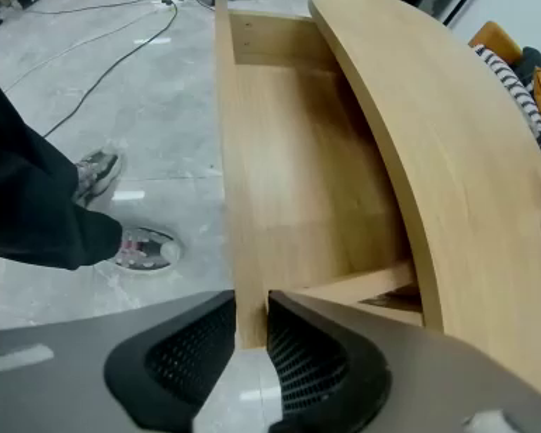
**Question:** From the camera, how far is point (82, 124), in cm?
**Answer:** 51.7 cm

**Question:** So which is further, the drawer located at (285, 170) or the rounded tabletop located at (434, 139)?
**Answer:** the drawer

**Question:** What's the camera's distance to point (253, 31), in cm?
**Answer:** 21.3 cm

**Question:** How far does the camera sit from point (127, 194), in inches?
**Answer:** 19.9 in

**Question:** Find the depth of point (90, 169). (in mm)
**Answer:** 429 mm

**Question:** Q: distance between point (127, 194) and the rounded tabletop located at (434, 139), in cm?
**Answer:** 63.7 cm

